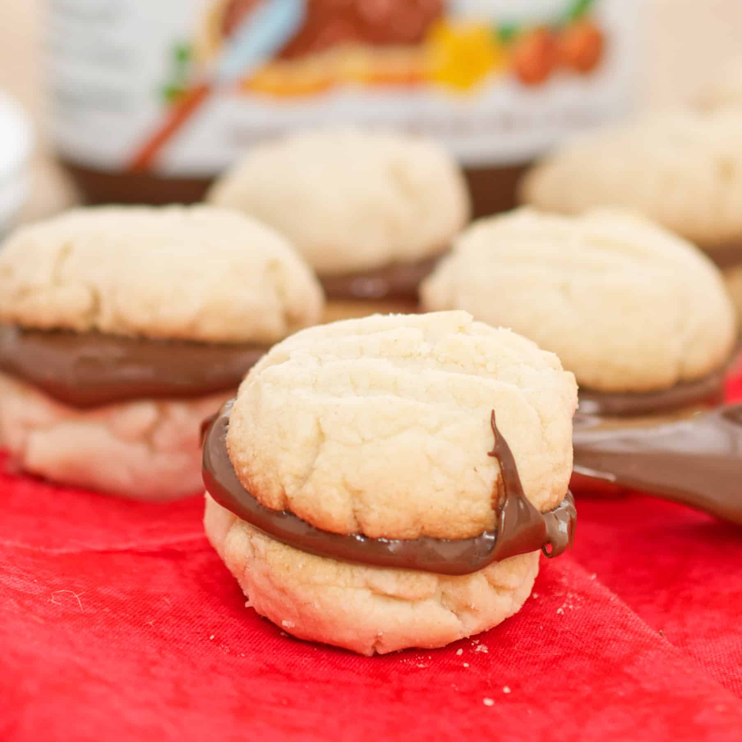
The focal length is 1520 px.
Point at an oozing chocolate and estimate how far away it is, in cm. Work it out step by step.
Location: (399, 553)
Edge pixels: (206, 487), (571, 541)
Size in pixels = √((571 − 206)² + (541 − 487)²) = 369 px
Real size ≈ 4.1 cm
Depth = focal length × real size ÷ size in pixels = 1520 × 4.1 ÷ 369 = 16.9 cm
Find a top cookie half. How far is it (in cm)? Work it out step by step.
Location: (352, 196)
Edge pixels: (217, 183), (468, 207)
Size in pixels = √((468 − 217)² + (207 − 183)²) = 252 px
Real size ≈ 4.6 cm
Depth = focal length × real size ÷ size in pixels = 1520 × 4.6 ÷ 252 = 27.7 cm
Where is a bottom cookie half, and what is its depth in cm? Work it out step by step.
Location: (364, 593)
Edge pixels: (219, 555), (516, 611)
Size in pixels = √((516 − 219)² + (611 − 555)²) = 302 px
Real size ≈ 3.4 cm
Depth = focal length × real size ÷ size in pixels = 1520 × 3.4 ÷ 302 = 17.1 cm
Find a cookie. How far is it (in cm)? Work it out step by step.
Location: (391, 478)
Edge pixels: (216, 549), (575, 404)
Size in pixels = √((575 − 216)² + (549 − 404)²) = 387 px
Real size ≈ 4.4 cm
Depth = focal length × real size ÷ size in pixels = 1520 × 4.4 ÷ 387 = 17.3 cm
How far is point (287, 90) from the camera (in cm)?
33.4
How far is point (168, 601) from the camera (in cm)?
18.1
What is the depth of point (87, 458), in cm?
22.3
